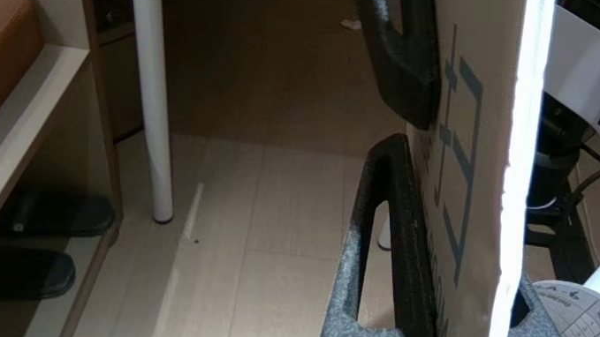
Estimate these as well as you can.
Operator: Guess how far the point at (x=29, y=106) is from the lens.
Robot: Depth: 770 millimeters.
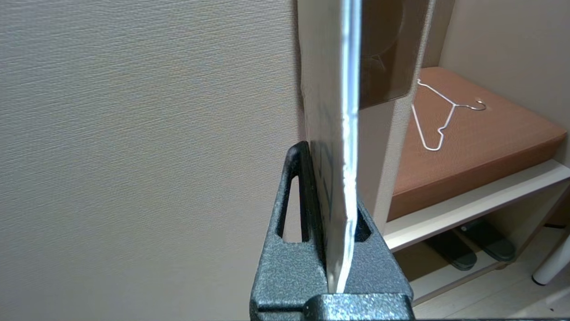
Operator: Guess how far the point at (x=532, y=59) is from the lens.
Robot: Depth: 734 millimeters.
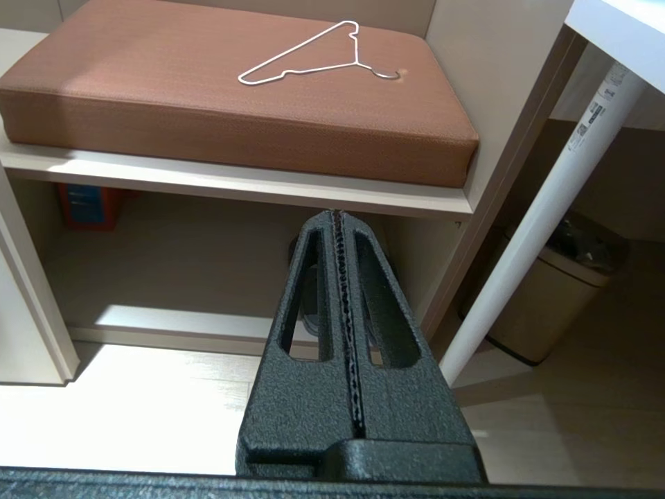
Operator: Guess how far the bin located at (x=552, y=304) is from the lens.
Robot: Depth: 890 millimeters.
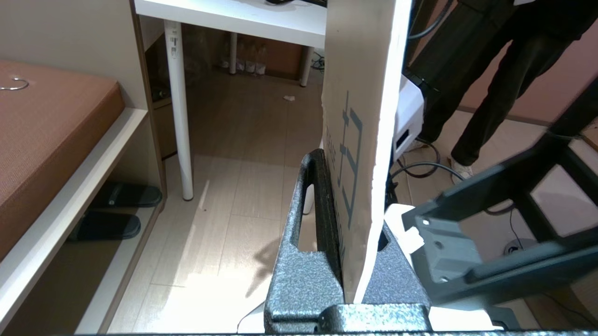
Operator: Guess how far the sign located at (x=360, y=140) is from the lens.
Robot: Depth: 71 millimeters.
